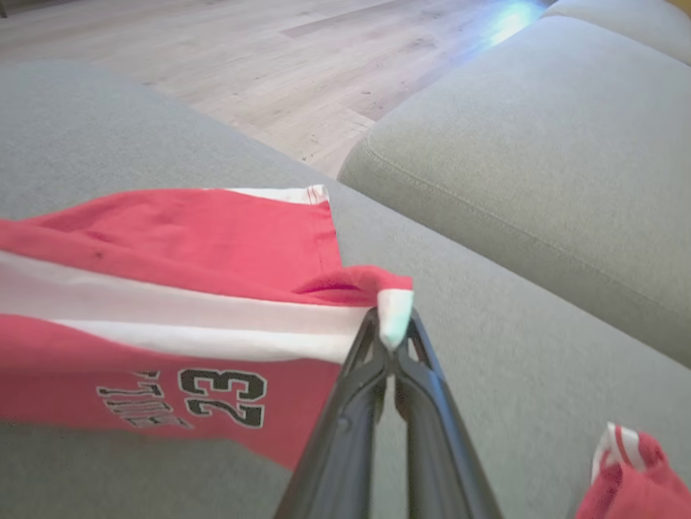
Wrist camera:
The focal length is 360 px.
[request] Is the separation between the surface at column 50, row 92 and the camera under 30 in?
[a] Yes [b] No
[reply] a
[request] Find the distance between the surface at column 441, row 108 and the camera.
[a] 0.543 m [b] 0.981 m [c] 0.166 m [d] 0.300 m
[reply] a
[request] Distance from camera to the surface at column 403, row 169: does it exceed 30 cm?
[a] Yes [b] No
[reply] a
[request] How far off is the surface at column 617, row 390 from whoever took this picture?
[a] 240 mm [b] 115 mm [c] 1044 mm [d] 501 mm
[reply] a
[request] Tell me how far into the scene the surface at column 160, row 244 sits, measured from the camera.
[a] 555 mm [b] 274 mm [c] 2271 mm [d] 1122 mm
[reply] b
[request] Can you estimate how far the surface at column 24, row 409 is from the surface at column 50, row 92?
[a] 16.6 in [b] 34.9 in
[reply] a
